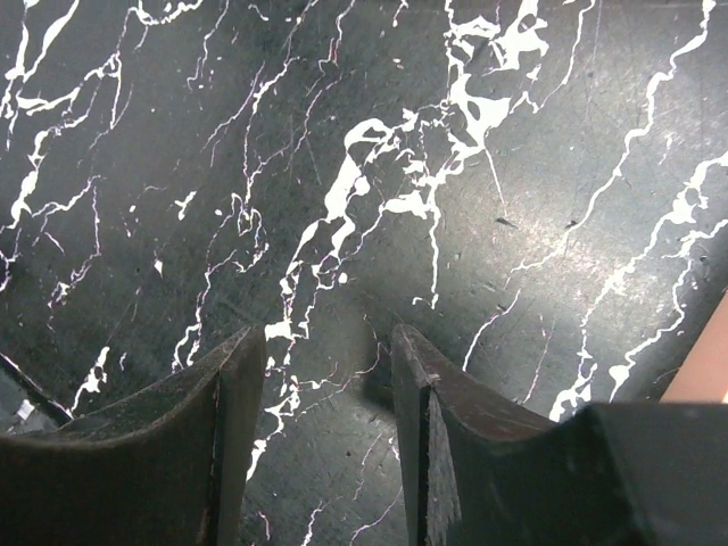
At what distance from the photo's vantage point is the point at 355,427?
0.23 metres

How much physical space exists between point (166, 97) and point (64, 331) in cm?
13.8

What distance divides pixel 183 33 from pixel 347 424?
0.21 metres

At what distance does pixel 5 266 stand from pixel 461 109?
26.2 centimetres

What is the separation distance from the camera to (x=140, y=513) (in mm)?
60

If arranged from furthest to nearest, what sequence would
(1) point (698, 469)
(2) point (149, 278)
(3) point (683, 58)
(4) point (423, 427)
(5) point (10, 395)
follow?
1. (5) point (10, 395)
2. (2) point (149, 278)
3. (3) point (683, 58)
4. (4) point (423, 427)
5. (1) point (698, 469)

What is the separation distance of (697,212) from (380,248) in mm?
129

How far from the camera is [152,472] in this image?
0.06m

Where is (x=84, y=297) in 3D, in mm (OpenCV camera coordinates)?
(-151, 13, 260)

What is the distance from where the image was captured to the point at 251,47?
24.4 cm

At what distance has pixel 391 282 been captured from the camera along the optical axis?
22.4 cm

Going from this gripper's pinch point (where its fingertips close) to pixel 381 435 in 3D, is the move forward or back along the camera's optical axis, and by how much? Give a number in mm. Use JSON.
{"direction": "forward", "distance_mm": 73}

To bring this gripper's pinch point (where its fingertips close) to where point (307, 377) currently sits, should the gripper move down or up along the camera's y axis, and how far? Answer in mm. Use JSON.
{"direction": "down", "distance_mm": 30}

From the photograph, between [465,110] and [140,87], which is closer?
[465,110]

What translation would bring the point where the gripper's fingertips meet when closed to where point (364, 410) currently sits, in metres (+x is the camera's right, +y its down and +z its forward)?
(0.012, 0.043, 0.075)

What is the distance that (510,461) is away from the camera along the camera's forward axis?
47 millimetres

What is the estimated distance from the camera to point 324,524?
226 mm

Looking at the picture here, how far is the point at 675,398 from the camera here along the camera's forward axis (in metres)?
0.19

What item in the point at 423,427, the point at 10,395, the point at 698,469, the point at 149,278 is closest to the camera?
the point at 698,469

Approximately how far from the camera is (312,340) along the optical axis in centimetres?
23.1

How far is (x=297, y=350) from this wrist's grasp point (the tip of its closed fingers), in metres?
0.09

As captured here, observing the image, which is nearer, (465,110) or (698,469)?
(698,469)

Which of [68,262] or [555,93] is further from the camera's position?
[68,262]

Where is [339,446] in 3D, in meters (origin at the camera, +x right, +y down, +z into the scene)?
(-0.011, 0.080, 0.226)

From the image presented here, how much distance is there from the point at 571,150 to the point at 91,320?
0.25 metres

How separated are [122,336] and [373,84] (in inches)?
7.08

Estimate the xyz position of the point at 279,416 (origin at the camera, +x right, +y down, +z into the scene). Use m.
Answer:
(-0.041, 0.069, 0.233)
